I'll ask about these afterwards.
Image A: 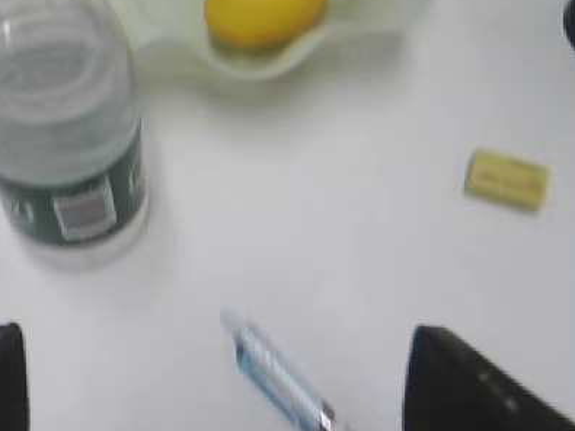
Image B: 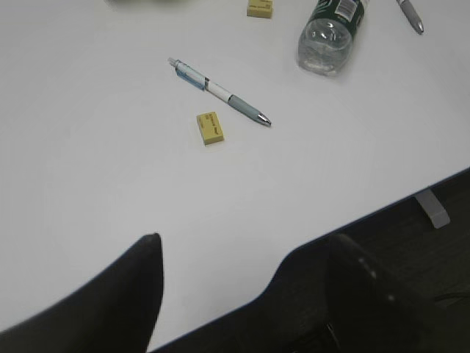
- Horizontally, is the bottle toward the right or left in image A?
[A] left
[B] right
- [A] left
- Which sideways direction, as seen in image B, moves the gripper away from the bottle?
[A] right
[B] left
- [B] left
